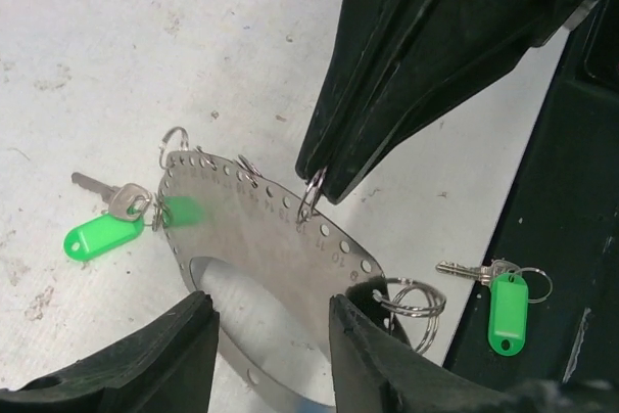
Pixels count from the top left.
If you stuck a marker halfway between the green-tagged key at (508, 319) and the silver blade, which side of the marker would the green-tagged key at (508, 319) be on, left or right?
right
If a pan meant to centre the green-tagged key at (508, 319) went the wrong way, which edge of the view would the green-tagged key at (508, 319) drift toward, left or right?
right
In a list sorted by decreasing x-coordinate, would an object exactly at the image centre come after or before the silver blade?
before
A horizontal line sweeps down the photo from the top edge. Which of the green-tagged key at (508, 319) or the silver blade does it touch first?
the silver blade
